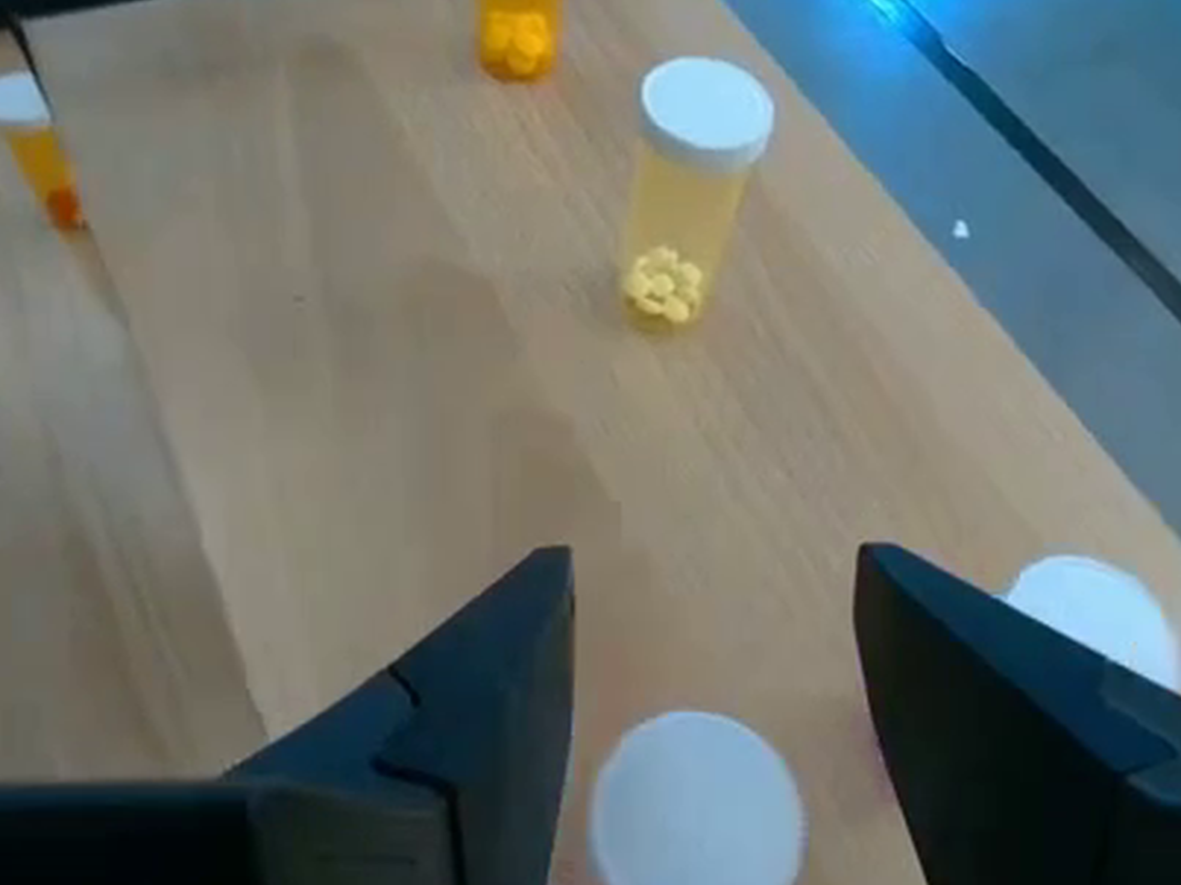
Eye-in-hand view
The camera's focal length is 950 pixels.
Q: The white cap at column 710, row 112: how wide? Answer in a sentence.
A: From the image, the width of the white cap at column 710, row 112 is estimated at 2.6 centimetres.
